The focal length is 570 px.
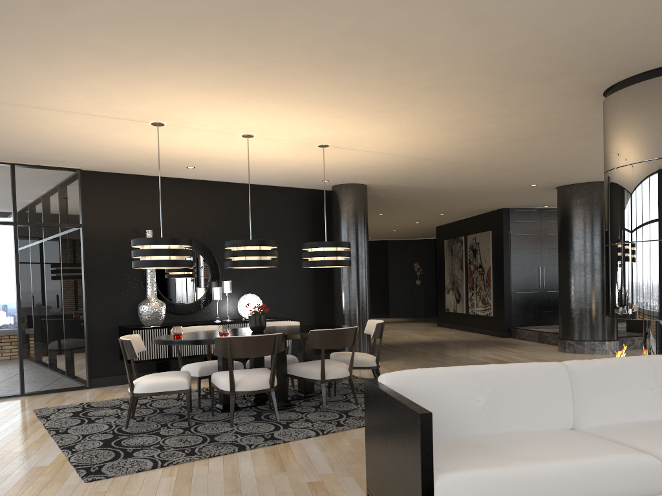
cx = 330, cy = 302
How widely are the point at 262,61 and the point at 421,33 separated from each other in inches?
42.5

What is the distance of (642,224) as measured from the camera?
4280 mm

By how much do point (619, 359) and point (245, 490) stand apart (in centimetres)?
223

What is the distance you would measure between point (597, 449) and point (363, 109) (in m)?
3.56

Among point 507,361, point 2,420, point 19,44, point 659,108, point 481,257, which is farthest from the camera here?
point 481,257

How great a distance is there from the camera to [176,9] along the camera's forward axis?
309cm

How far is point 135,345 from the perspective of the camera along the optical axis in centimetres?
533

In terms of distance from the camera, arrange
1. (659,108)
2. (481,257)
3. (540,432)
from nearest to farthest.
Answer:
(540,432)
(659,108)
(481,257)

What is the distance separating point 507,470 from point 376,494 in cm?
76

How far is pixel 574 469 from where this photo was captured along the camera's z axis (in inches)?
85.6

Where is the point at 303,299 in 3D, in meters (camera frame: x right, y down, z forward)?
(-0.43, -0.05, 8.89)

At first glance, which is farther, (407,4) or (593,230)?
(593,230)

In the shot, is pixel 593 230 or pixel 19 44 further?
pixel 593 230

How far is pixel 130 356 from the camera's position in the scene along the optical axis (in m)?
4.90

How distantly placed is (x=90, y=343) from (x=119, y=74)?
13.5 feet

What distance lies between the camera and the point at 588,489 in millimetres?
2174

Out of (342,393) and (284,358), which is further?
(342,393)

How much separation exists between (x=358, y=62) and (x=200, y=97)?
138 centimetres

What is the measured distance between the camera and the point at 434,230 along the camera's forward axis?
55.5 ft

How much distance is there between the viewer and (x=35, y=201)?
22.3 feet

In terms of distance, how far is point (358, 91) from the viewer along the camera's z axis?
14.7 ft

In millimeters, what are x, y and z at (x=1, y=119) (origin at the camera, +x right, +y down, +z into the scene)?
(-2857, -1593, 4951)

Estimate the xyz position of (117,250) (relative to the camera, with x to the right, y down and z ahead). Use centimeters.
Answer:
(-275, -67, 734)
